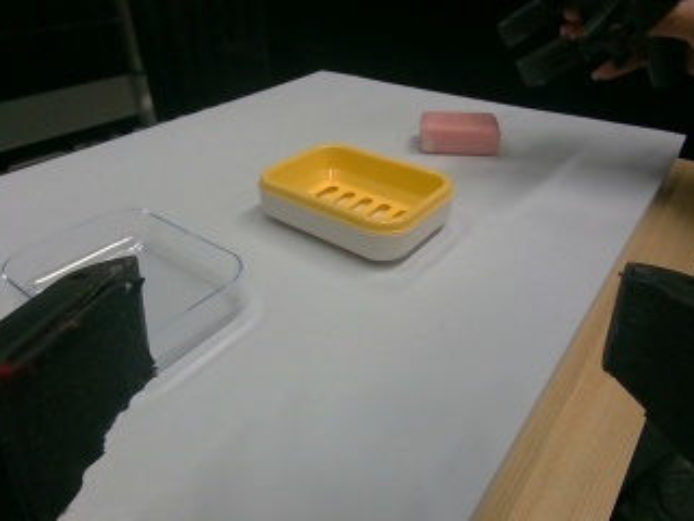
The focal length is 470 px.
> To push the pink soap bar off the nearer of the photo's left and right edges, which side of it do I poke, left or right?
left
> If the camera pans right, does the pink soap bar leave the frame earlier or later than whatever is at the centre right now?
later
